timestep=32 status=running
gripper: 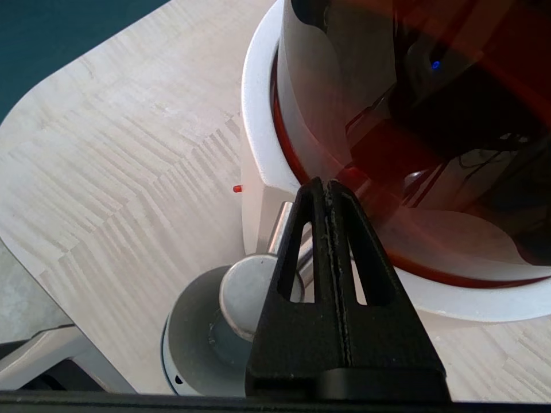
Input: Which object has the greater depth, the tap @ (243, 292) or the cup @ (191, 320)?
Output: The cup is the farther one.
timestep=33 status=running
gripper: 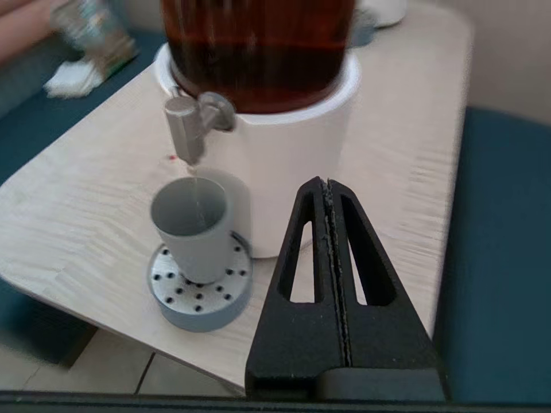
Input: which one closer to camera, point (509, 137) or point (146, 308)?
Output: point (146, 308)
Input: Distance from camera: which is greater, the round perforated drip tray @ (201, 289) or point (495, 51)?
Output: Point (495, 51), it's more distant.
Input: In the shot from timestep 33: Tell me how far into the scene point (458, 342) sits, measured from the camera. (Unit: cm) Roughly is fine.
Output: Approximately 72 centimeters.
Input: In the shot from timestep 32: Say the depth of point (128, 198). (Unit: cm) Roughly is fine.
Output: It's roughly 39 centimeters from the lens.
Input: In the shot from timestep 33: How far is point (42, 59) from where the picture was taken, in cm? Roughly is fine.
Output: Point (42, 59) sits about 121 centimeters away.
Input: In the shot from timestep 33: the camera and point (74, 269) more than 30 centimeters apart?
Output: Yes
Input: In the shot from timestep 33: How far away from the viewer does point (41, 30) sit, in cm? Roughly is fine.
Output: It's roughly 114 centimeters from the lens.
